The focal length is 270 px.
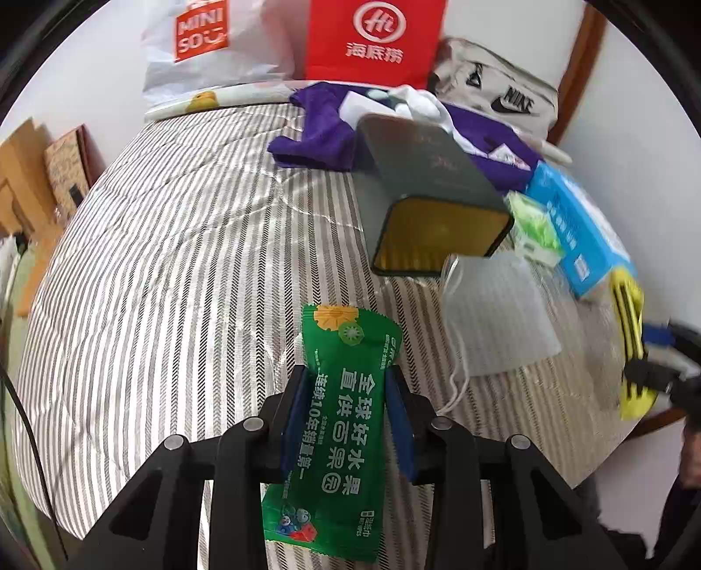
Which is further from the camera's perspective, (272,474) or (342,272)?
(342,272)

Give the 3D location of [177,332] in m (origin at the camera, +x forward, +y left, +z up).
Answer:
(0.130, 0.096, -0.016)

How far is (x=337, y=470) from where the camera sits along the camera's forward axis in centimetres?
9.7

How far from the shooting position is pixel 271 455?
68 mm

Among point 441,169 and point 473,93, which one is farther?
point 473,93

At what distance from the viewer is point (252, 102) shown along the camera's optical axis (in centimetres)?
30.0

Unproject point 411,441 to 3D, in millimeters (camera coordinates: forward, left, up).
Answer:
(75, -20, -43)

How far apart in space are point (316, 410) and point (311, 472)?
0.03m

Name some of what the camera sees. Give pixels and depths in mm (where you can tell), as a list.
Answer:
- green wipes packet [337,422]: 108 mm
- striped bed [175,263]: 153 mm
- dark green box [419,175]: 126 mm
- purple cloth [314,140]: 196 mm
- white mesh bag [494,311]

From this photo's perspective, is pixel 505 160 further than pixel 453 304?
Yes

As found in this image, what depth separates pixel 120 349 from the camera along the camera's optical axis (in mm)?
117

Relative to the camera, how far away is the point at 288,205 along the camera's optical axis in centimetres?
19.3

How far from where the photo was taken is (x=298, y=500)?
0.09 meters

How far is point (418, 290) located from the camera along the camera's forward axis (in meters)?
0.17

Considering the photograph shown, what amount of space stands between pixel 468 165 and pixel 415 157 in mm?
41

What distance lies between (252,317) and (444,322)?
0.11 m

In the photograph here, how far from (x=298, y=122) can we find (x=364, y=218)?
212 mm

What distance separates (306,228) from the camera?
18.2 centimetres
